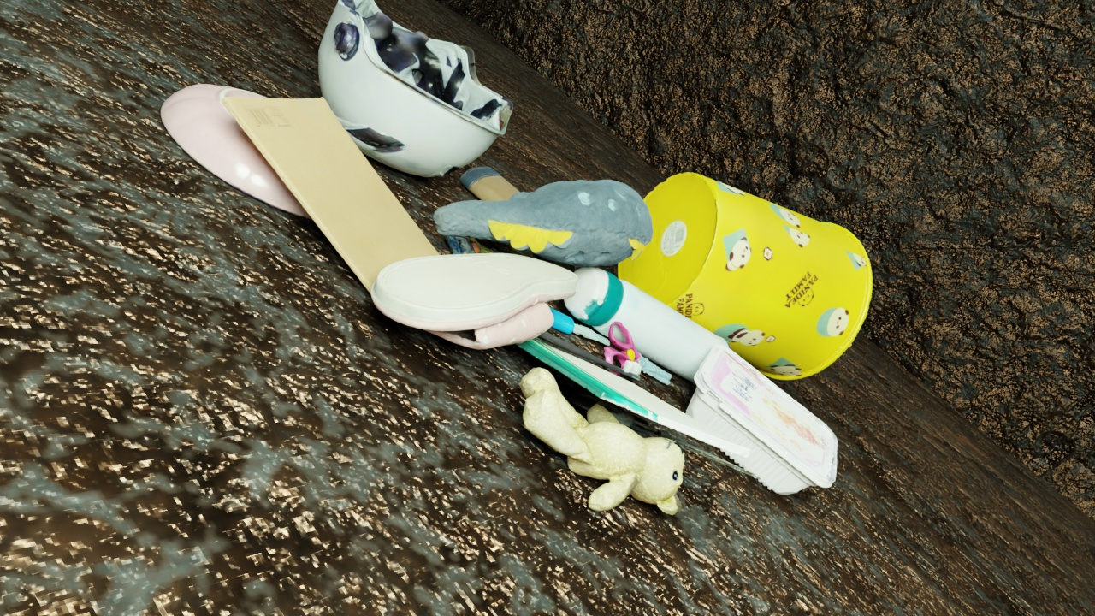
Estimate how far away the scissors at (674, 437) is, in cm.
65.2
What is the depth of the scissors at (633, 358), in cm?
86.1
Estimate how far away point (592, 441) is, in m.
0.553
